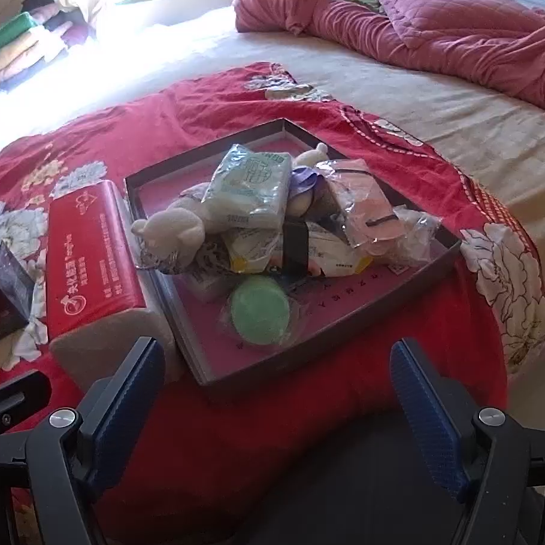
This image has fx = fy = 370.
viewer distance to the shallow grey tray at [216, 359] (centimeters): 26
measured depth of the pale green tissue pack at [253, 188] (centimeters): 26
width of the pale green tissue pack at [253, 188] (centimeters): 6
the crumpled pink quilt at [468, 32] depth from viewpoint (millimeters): 615
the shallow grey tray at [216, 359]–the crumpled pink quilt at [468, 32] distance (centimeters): 78
